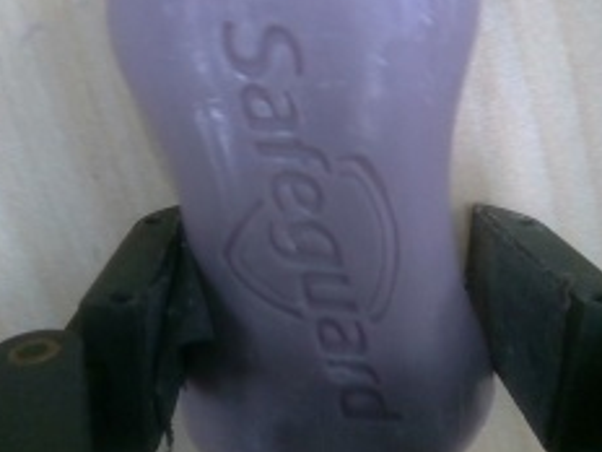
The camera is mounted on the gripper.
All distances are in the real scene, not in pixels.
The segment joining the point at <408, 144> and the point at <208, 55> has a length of 2.8 cm.
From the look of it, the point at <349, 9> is 6.8 cm from the camera.
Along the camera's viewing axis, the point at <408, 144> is 7.4 cm out.
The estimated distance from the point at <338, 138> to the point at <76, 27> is 5.8 cm.
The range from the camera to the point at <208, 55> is 7.0 cm.
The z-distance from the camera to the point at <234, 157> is 7.3 cm.
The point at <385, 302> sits 7.7 cm from the camera.
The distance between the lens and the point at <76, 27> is 9.8 cm.
